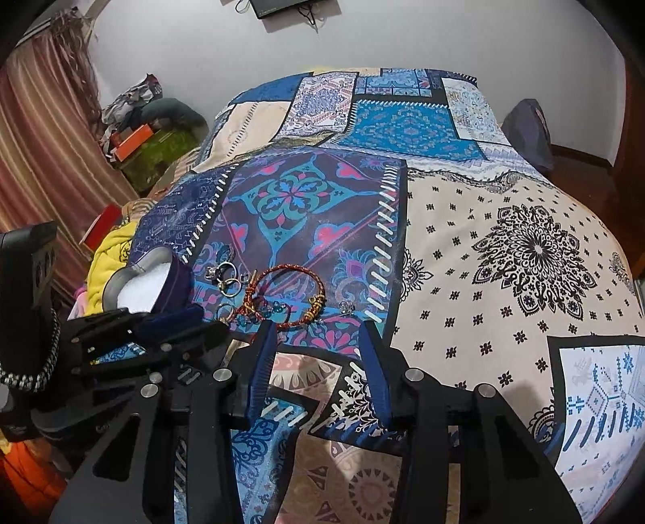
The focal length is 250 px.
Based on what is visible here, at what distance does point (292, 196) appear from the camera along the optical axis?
0.751ft

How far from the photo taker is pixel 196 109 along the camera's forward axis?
1344mm

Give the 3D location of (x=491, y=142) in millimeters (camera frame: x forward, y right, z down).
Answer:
(343, 338, -238)

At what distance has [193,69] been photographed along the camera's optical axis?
3.550 ft

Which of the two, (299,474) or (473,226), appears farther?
(473,226)

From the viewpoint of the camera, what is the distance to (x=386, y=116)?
453 mm

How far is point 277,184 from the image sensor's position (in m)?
0.248

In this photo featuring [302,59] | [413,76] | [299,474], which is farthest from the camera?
[302,59]

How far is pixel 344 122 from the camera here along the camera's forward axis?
1.570ft

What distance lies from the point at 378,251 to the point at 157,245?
0.270 meters

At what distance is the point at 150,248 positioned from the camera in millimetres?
279

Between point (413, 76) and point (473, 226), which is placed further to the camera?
point (413, 76)

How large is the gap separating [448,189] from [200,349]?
230 millimetres

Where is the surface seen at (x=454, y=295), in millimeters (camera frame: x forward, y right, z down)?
(135, 86, 18)

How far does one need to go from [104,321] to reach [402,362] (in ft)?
0.641

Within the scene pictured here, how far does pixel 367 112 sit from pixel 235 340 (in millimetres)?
525

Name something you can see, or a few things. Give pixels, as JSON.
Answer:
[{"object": "red bracelet", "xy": [288, 292]}]

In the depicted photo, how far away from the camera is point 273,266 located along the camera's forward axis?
0.210 meters
